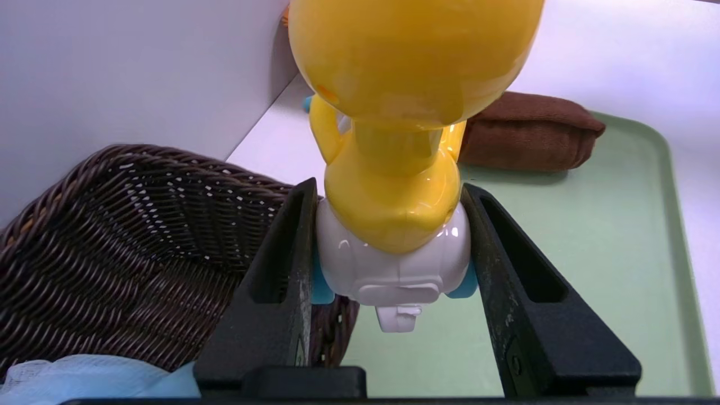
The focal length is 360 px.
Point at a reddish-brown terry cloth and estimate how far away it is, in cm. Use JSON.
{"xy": [533, 133], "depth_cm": 32.7}
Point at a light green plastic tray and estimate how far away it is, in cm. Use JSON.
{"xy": [596, 212], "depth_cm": 34.0}
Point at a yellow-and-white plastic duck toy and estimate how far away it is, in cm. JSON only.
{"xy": [408, 62], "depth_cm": 6.3}
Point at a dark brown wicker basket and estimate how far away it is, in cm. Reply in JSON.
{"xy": [128, 249], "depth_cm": 26.2}
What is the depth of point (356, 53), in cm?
6.4
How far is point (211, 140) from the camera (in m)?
0.351
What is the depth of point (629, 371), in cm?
6.9
